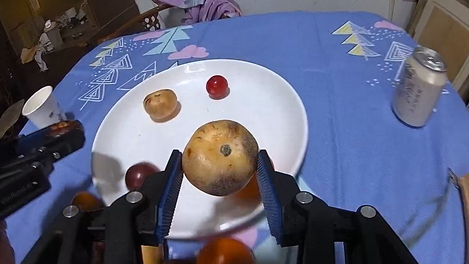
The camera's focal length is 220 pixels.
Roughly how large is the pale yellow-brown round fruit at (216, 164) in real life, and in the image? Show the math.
Real size ≈ 4.3 cm
Opposite edges: (199, 190), (242, 125)
Size in the image = √((242 − 199)² + (190 − 125)²) = 78 px
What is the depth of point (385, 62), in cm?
30.4
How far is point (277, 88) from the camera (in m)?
0.27
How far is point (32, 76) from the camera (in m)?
1.16
